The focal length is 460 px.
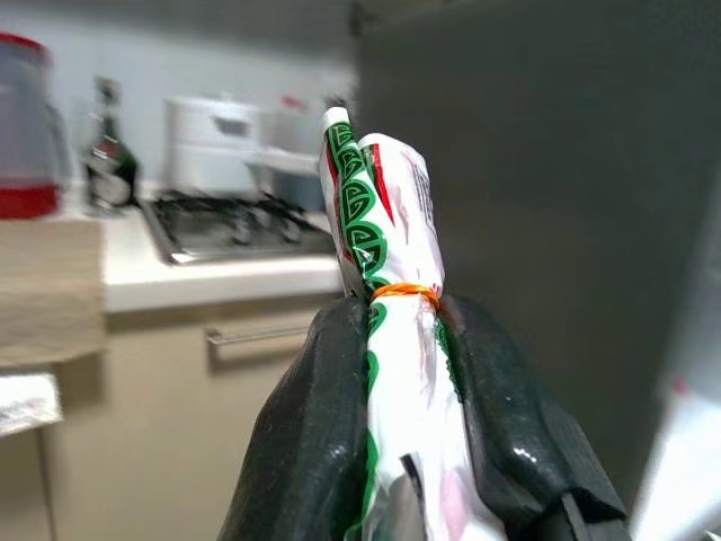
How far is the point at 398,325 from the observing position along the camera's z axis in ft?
0.246

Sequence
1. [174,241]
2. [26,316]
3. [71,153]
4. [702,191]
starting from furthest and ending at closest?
[71,153] > [174,241] > [26,316] > [702,191]

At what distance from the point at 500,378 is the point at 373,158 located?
6.1 cm

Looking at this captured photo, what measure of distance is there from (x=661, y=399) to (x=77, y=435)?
1.952ft

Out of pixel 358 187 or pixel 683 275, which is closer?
pixel 358 187

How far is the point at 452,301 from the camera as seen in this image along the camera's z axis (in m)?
0.083

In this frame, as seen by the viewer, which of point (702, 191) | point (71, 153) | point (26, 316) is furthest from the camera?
point (71, 153)

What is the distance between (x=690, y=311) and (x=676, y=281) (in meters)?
0.019

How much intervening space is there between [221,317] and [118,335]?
119mm

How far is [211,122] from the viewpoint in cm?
80.7

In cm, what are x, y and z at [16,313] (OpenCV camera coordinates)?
(-34.7, 4.4, 45.4)

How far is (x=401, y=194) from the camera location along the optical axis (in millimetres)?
101

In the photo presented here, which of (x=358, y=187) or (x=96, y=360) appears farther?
(x=96, y=360)

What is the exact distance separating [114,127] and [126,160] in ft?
0.227

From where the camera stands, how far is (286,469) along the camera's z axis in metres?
0.056

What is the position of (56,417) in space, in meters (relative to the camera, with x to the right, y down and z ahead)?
(-0.324, 0.156, 0.480)

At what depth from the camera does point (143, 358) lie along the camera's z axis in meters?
0.555

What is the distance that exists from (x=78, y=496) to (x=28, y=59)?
66.8cm

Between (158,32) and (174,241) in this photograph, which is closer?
(174,241)

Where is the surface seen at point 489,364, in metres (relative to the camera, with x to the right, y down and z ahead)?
(0.018, 0.014, 0.067)

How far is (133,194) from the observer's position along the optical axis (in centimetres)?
86.9

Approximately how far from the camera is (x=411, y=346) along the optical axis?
72mm

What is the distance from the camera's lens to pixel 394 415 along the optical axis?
0.206ft
